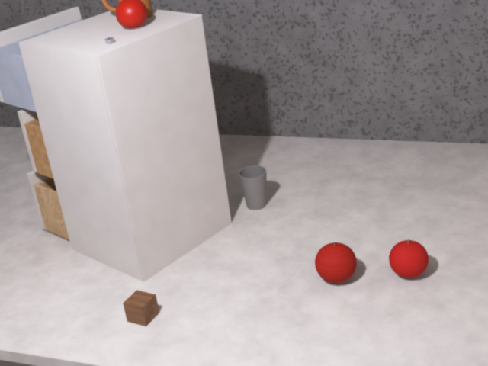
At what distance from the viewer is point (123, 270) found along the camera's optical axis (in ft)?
5.431

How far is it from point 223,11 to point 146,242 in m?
0.790

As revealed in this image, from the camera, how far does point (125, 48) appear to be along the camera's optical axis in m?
1.439

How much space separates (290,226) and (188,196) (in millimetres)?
256

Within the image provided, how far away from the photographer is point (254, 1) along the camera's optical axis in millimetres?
2049

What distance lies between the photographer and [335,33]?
79.25 inches

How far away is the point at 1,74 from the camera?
1684mm

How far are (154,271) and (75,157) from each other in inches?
11.63

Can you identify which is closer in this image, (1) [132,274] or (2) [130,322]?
(2) [130,322]

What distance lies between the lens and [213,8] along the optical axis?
2.098 metres

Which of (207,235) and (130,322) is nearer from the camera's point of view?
(130,322)

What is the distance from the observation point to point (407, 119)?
2059 millimetres

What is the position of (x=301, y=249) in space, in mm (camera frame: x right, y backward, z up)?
(126, -1659, -146)

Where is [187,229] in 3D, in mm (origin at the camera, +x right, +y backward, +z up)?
(-126, -1684, -104)

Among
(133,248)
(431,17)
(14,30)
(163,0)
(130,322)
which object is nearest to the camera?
(130,322)

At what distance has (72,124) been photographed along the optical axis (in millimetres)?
1545

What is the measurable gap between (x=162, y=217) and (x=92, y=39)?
0.397 m
